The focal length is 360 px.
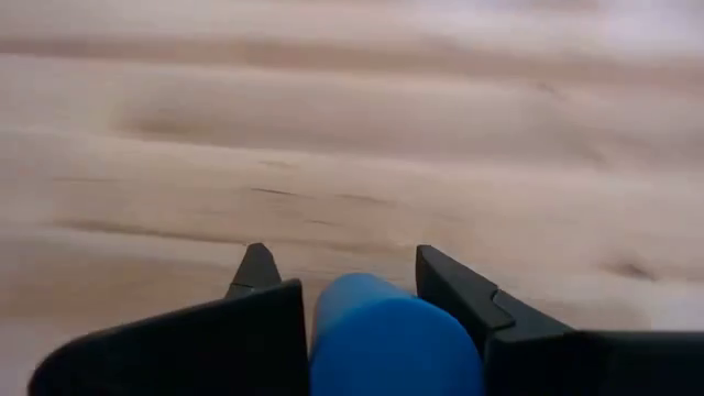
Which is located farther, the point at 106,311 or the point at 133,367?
the point at 106,311

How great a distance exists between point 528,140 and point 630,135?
48 mm

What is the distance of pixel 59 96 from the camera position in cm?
18.0

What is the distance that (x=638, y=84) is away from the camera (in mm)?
174

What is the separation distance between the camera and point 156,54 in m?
0.18

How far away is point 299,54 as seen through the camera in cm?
18.3

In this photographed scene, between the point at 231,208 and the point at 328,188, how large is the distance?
45mm

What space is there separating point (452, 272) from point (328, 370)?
39 millimetres

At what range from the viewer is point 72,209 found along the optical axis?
0.17m

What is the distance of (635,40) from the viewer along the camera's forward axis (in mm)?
179

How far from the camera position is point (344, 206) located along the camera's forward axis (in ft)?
0.54

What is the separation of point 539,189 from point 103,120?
0.699 ft

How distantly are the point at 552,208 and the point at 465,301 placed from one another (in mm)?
112

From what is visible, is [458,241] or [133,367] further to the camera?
[458,241]

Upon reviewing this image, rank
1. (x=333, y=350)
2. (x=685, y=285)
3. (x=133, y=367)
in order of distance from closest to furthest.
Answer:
(x=133, y=367)
(x=333, y=350)
(x=685, y=285)

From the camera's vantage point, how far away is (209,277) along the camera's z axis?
0.16 meters

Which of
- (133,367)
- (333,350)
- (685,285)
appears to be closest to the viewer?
(133,367)

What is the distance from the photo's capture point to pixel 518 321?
63mm

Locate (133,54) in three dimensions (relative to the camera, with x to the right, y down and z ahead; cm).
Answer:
(-11.8, -7.5, 18.5)

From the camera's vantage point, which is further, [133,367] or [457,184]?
[457,184]

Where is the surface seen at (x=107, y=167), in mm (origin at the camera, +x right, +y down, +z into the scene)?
(-121, -15, 171)

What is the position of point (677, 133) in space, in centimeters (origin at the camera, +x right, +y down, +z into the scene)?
(15.0, -3.0, 16.7)

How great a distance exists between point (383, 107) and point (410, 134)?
1.9 centimetres
